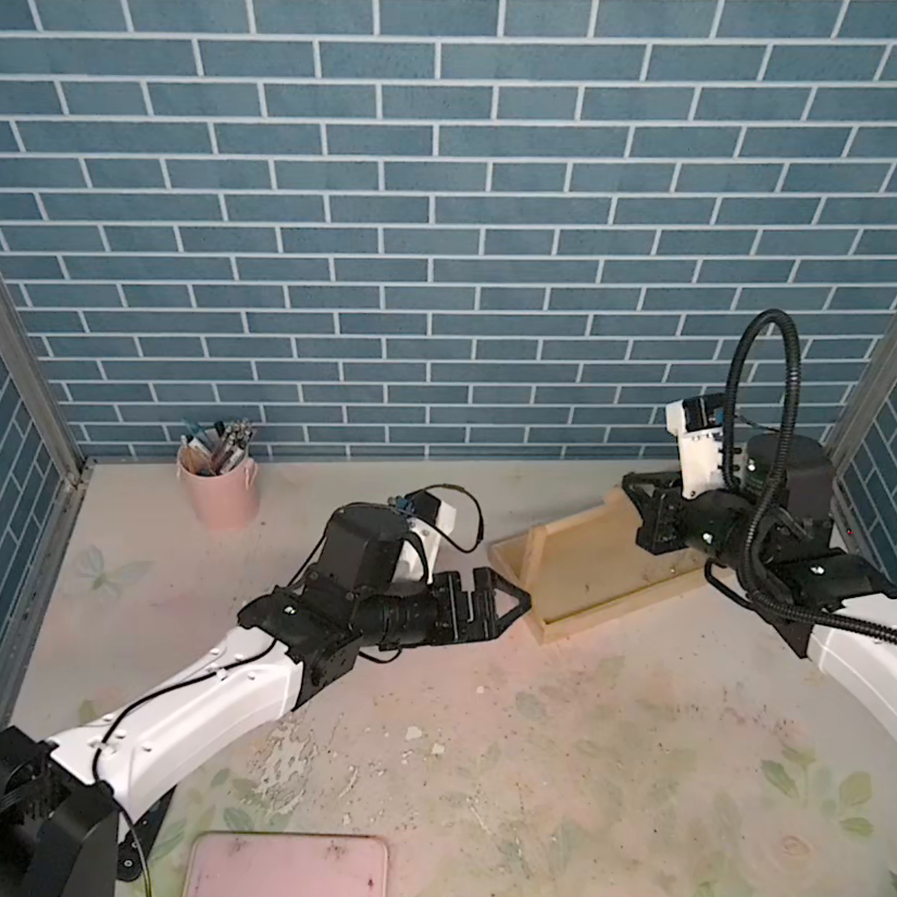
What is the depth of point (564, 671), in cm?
100.6
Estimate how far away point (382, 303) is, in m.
1.056
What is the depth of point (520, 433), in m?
1.236
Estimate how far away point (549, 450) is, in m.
1.276
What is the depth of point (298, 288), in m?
1.039
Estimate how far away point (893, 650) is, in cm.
53.8
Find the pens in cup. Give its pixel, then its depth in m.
(203, 452), 1.102 m
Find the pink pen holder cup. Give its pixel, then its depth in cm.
(226, 501), 111.3 cm
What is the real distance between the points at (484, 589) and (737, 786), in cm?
43.7
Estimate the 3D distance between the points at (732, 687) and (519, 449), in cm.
47.8
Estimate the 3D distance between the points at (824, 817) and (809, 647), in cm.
40.3
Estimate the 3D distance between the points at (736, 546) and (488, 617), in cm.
22.1
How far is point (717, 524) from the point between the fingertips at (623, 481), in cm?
14.3
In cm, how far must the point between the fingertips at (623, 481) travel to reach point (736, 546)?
17.0
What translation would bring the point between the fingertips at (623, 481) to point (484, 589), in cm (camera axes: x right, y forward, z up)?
-15.3, -11.8, -10.5
